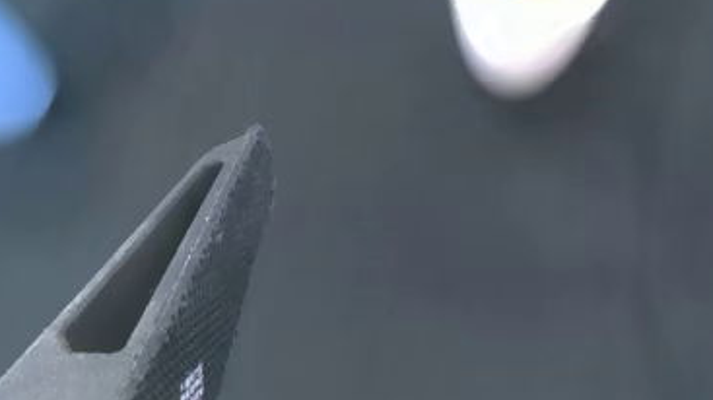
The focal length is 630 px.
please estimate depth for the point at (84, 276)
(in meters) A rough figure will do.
Approx. 0.37 m

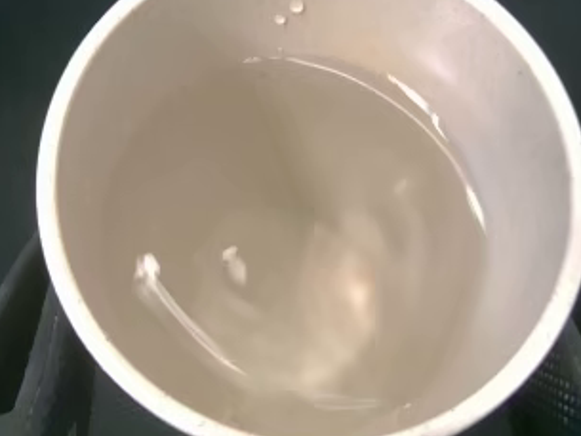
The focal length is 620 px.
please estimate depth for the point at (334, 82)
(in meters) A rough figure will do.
Approx. 0.12 m

